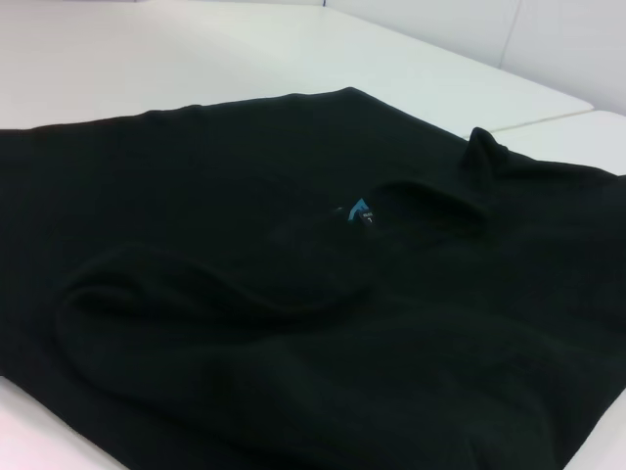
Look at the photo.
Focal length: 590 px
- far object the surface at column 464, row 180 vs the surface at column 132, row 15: the surface at column 132, row 15
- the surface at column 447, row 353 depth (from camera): 30.4 centimeters
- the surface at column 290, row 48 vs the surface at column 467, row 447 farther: the surface at column 290, row 48
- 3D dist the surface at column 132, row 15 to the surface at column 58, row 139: 44.1 centimeters
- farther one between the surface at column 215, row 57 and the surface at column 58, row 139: the surface at column 215, row 57
